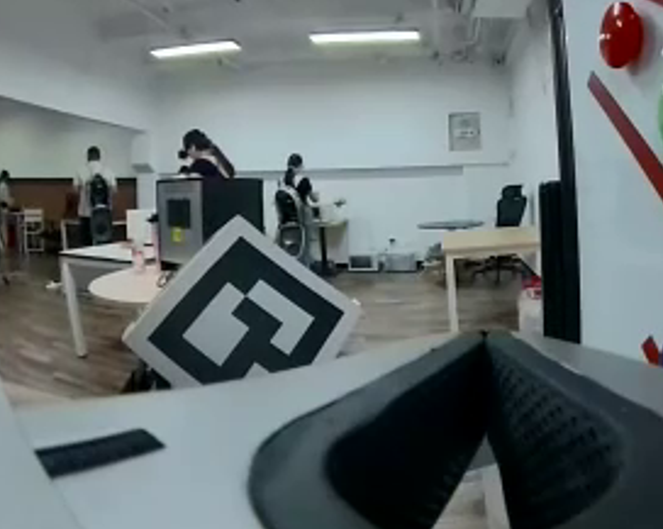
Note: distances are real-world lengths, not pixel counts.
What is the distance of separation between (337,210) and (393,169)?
2.892ft

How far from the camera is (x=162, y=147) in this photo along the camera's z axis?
5.398m

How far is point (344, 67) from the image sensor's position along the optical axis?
4.252 m

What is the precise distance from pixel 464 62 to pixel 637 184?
4.608m

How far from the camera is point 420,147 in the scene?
4256 mm

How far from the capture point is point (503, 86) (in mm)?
3757

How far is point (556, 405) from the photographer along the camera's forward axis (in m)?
0.072

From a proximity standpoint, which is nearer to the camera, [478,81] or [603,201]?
[603,201]

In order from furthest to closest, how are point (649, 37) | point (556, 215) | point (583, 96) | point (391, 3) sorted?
point (391, 3) → point (556, 215) → point (583, 96) → point (649, 37)

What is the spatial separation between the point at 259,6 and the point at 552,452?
4.882 m

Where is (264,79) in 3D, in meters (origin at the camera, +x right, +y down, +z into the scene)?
(-0.996, -2.293, 4.608)

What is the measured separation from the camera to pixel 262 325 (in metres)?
0.146

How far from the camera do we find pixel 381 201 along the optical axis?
15.073ft

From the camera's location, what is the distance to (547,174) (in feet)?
9.594

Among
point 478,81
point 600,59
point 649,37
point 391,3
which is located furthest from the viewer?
point 478,81

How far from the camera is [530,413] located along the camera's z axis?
0.083m

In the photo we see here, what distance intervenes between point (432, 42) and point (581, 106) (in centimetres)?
440.8

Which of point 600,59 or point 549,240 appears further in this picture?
point 549,240

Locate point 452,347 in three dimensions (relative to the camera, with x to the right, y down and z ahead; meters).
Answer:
(0.032, 0.024, 0.103)

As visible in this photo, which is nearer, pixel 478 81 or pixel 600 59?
pixel 600 59

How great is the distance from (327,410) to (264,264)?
0.270ft

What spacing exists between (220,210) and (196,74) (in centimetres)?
406.3

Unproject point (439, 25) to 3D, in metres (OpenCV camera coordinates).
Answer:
(1.056, -2.662, 3.463)
